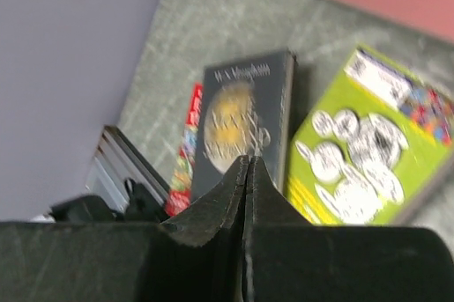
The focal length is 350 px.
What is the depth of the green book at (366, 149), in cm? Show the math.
Actual size ≈ 13.1 cm
Edge pixels: (312, 111), (430, 193)
Size in pixels = √((430 − 312)² + (193 − 111)²) = 144 px
Distance = focal length × actual size ÷ size in pixels = 350 × 13.1 ÷ 144 = 31.8 cm
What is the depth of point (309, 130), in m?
0.354
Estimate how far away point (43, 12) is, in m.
0.576
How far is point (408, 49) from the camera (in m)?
0.321
